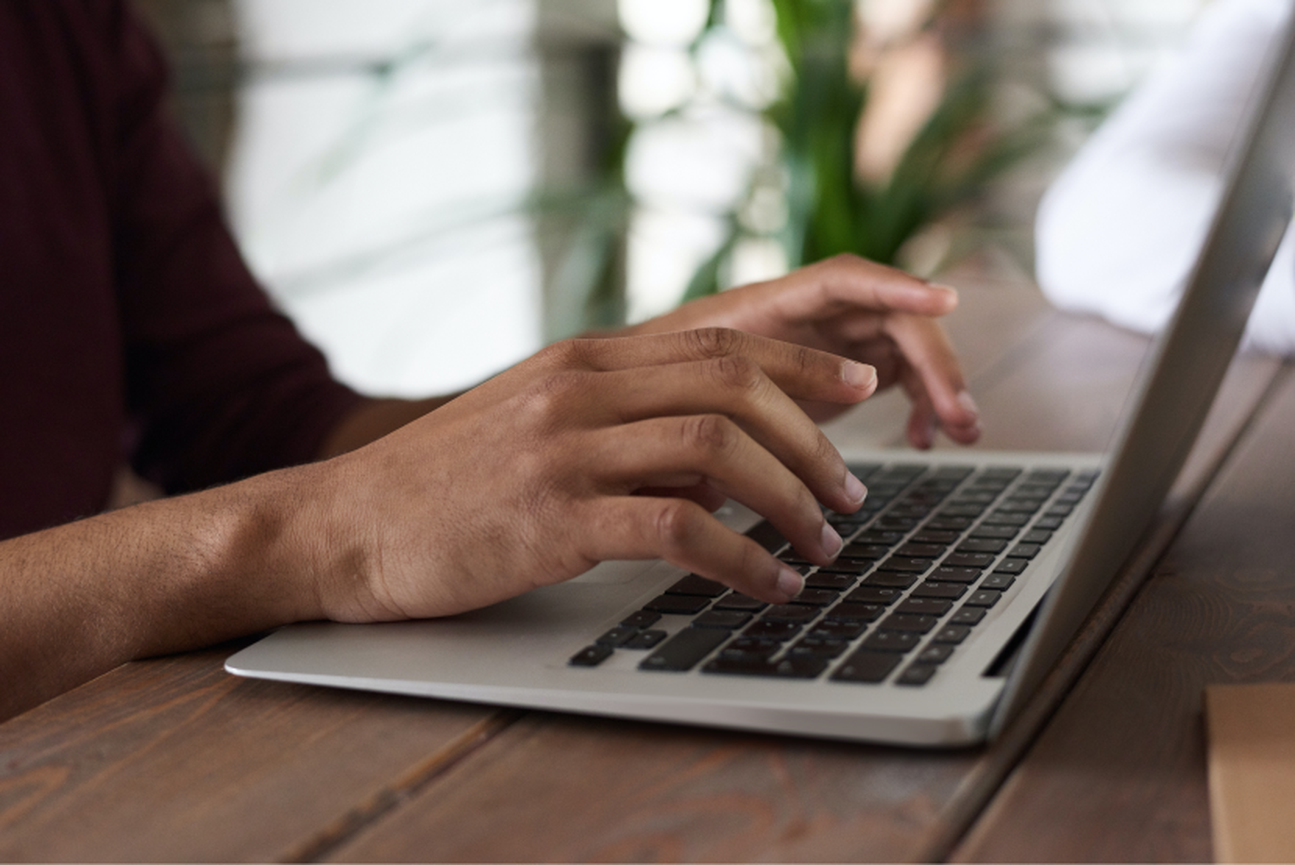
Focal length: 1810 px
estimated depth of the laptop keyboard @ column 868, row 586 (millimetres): 661
